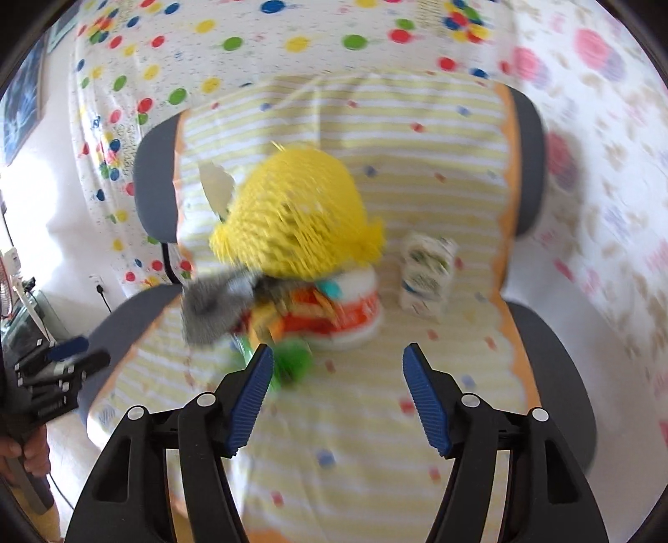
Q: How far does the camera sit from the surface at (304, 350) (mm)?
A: About 244 mm.
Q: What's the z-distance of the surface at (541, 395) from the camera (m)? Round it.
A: The depth is 0.21 m.
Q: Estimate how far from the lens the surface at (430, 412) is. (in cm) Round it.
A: Depth: 8 cm.
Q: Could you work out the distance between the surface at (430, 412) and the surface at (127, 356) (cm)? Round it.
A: Somewhere around 45 cm.
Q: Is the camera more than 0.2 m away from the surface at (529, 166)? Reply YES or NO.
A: YES
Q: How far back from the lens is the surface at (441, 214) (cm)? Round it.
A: 35 cm, roughly.
